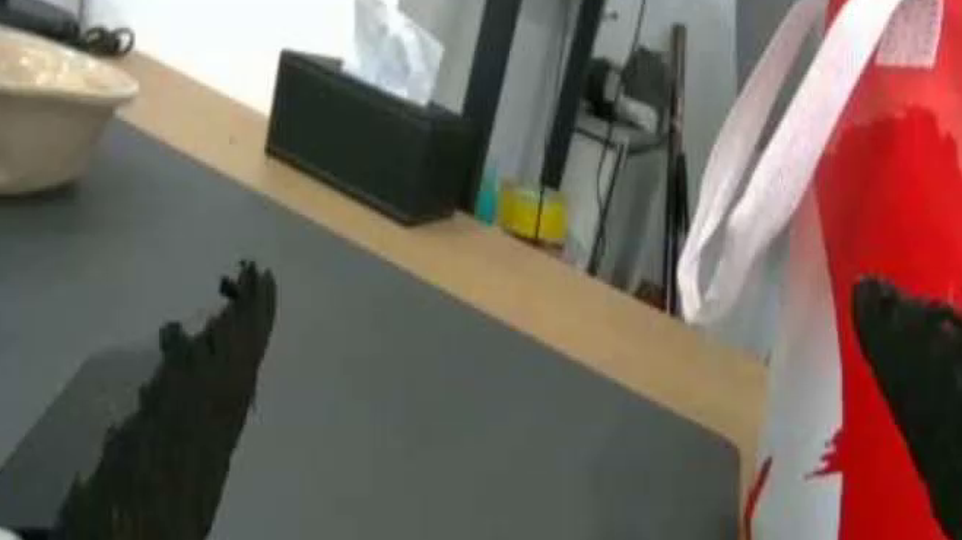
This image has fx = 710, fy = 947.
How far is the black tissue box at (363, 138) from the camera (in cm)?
86.5
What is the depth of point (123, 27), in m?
1.095
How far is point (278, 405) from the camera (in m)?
0.439
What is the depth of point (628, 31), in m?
2.934
